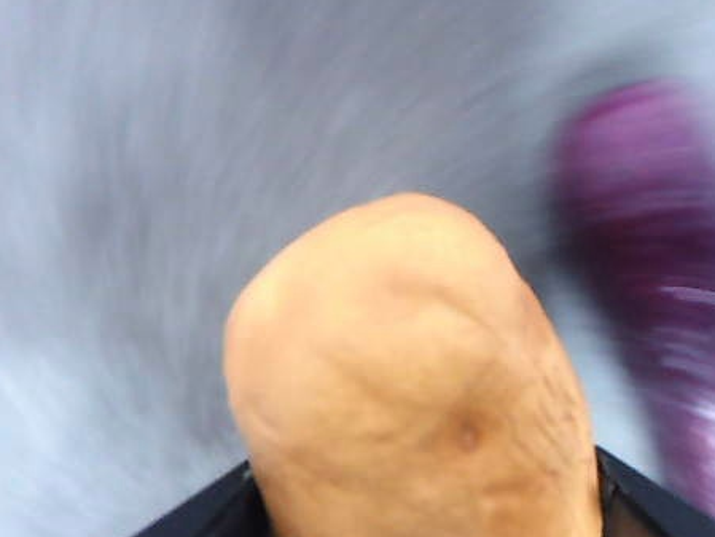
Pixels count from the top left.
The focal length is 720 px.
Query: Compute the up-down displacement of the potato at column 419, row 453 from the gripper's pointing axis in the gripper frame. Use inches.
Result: up by 0.8
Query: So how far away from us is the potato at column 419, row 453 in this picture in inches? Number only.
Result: 4.0
